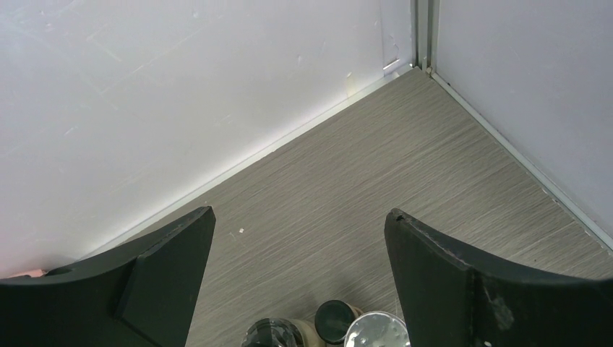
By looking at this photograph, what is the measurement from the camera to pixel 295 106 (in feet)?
1.743

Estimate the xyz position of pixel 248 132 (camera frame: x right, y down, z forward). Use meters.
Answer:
(-0.093, -0.076, 0.536)

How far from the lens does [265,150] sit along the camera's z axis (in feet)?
1.842

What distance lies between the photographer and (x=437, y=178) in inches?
17.37

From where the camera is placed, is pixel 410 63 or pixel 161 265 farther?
pixel 410 63

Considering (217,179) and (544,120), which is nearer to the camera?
(544,120)

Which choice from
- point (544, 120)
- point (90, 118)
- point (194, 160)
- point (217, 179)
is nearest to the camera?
point (544, 120)

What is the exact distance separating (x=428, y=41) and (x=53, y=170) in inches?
23.62

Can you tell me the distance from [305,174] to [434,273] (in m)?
0.423

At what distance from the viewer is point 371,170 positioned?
0.479 meters

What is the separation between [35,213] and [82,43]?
31.0 cm

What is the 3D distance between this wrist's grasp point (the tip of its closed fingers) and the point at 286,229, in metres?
0.340

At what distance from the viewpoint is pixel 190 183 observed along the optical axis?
572 mm

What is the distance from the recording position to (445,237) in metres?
0.103

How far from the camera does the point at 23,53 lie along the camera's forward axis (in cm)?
32.1

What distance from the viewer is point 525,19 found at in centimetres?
32.9

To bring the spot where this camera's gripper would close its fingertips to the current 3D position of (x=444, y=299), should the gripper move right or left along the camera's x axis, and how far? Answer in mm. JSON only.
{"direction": "right", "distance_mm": 43}

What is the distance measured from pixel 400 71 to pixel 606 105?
11.78 inches

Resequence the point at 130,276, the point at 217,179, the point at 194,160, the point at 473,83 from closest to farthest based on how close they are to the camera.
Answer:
the point at 130,276
the point at 473,83
the point at 194,160
the point at 217,179

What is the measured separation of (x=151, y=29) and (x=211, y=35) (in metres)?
0.067

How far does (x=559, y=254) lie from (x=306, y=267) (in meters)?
0.308

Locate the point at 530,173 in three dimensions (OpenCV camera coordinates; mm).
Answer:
(301, -6, 409)

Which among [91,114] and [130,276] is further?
[91,114]

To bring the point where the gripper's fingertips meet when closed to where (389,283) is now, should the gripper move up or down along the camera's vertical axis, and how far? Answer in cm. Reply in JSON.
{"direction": "down", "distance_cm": 12.0}

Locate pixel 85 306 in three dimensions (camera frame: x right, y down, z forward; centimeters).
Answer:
(-4.4, 2.6, 6.3)

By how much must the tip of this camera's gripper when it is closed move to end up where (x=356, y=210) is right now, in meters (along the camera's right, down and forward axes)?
(0.081, 0.031, 0.311)

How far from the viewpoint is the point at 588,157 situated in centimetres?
34.6
